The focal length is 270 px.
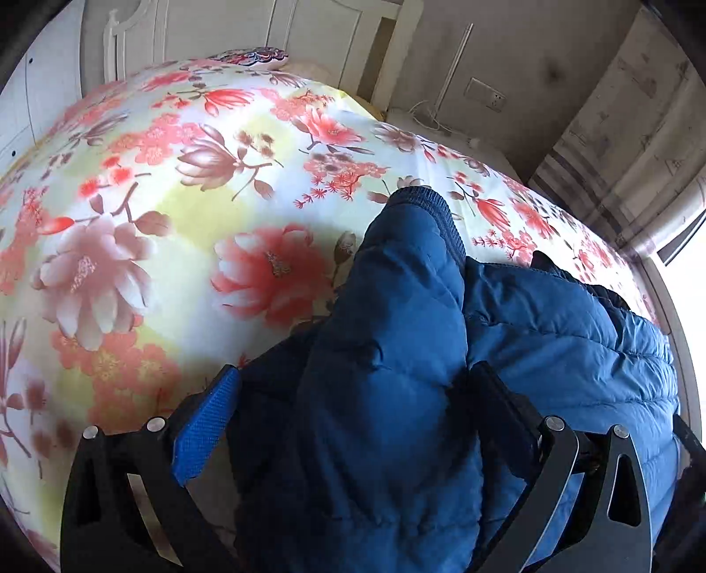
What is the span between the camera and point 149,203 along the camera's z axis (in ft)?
0.409

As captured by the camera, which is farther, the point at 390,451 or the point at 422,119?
the point at 422,119

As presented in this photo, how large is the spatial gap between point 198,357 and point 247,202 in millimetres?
113

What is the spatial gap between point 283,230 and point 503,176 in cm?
36.8

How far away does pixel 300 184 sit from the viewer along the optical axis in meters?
0.213

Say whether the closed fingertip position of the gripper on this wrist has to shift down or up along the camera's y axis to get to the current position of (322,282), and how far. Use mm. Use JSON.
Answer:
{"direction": "up", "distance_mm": 41}

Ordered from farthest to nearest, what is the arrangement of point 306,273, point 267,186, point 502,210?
point 502,210 > point 267,186 > point 306,273

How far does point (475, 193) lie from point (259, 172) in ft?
0.786

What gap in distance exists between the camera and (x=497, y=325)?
124mm

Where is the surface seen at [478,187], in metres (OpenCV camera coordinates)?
(0.157, -0.131, 0.302)

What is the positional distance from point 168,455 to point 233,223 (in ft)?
0.481

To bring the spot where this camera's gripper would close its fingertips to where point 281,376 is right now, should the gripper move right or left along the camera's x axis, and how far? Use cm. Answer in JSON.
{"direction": "left", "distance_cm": 3.2}

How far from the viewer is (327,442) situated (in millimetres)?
75

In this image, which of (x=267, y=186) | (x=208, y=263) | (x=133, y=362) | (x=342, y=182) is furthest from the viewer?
(x=342, y=182)

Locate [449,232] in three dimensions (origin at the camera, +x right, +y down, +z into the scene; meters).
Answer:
(0.050, -0.032, 0.137)

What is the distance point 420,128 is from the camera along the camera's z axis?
78.3 cm

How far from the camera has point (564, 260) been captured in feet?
0.898

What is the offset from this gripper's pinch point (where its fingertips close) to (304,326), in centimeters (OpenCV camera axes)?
(-2.8, -1.5, 1.7)

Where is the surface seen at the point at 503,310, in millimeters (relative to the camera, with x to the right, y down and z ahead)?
(79, 10, 130)

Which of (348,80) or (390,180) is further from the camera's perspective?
(348,80)

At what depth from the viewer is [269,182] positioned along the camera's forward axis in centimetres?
19.6

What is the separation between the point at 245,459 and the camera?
9.4 cm

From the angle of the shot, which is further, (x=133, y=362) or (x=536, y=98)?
(x=536, y=98)

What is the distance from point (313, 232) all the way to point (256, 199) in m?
0.050

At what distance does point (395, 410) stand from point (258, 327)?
0.293ft

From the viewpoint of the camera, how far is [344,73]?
76.6 centimetres

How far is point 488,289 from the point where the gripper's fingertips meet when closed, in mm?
81
